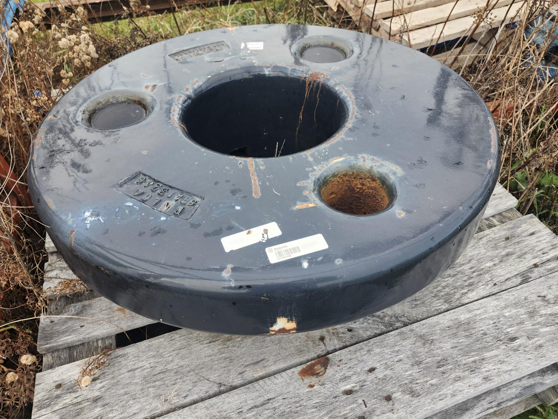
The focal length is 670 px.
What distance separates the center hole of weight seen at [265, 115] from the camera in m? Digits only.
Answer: 1.61
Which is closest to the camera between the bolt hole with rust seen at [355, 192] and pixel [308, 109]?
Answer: bolt hole with rust seen at [355, 192]
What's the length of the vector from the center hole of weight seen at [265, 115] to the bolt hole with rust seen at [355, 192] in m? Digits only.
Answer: 0.43
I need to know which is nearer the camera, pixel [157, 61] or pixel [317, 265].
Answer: pixel [317, 265]
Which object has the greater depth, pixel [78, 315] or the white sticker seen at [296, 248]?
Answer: pixel [78, 315]
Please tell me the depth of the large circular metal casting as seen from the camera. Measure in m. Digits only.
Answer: 1.23
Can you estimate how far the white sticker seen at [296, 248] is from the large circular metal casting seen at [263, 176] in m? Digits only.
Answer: 0.18
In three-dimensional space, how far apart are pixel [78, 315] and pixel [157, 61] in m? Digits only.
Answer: 0.59
